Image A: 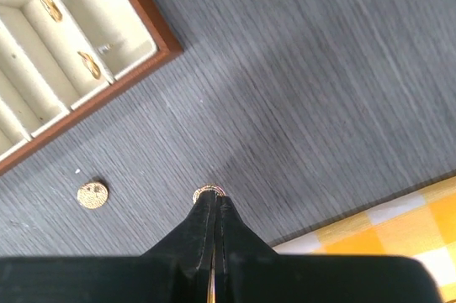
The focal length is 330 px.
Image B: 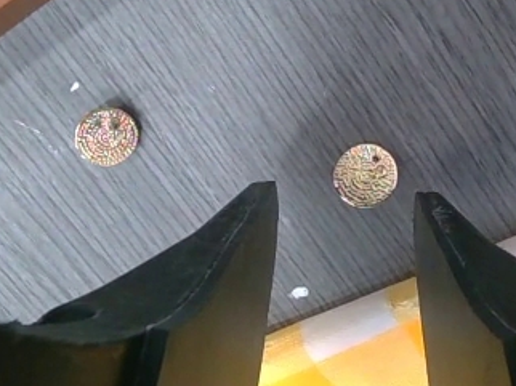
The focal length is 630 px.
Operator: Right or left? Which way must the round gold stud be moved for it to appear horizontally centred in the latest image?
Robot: left
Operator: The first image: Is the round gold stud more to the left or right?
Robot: left
